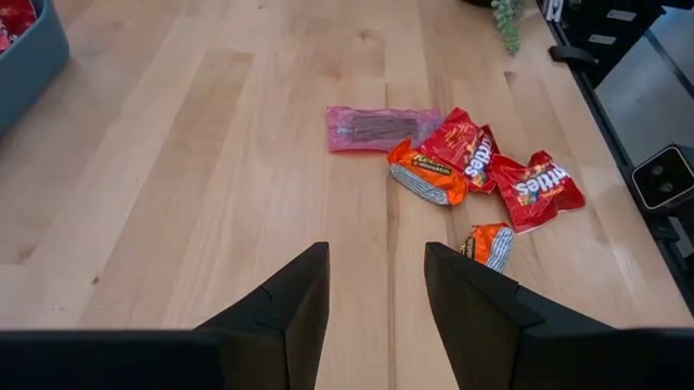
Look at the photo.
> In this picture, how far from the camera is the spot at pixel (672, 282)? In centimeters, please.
27.4 centimeters
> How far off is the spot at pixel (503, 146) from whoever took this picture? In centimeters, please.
33.7 centimeters
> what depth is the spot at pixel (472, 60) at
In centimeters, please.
41.4 centimeters
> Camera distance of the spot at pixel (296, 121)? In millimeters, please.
321 millimeters
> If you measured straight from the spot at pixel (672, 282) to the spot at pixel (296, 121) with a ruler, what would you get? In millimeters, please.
335 millimeters
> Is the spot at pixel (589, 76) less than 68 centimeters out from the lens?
yes
